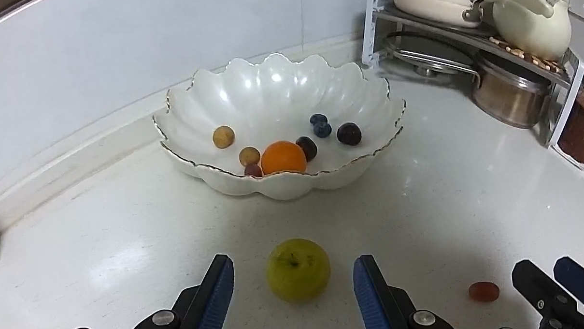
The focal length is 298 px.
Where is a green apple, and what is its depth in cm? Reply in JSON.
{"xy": [298, 269], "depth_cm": 20.1}
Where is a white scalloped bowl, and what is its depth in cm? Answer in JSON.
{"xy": [200, 94], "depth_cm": 38.1}
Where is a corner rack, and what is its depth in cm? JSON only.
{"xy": [478, 36], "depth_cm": 39.1}
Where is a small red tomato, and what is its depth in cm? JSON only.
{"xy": [484, 291], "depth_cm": 20.5}
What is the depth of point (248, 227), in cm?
28.0
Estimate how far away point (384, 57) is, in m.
0.588
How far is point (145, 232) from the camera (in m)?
0.276
